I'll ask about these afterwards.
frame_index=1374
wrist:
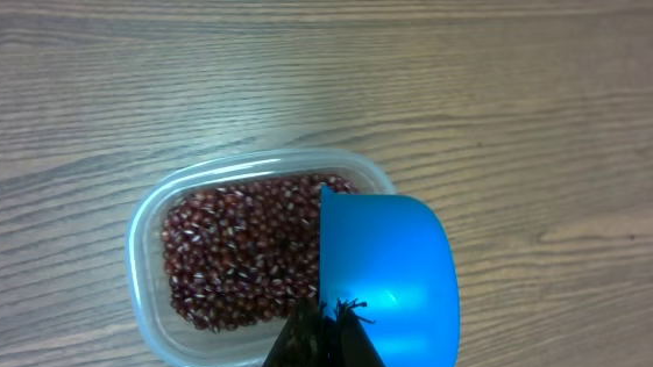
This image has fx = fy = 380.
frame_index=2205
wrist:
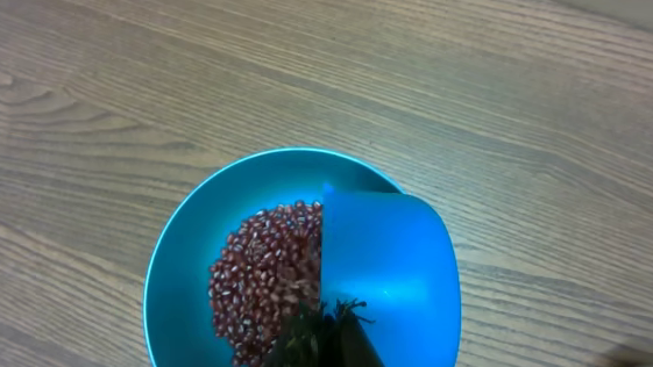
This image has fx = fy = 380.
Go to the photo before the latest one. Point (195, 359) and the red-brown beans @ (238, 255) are 63 millimeters apart.
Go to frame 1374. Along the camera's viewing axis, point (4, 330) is 247 millimeters out.
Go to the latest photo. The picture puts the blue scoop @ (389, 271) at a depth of 107 millimeters.
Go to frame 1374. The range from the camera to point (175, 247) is 233 millimeters.
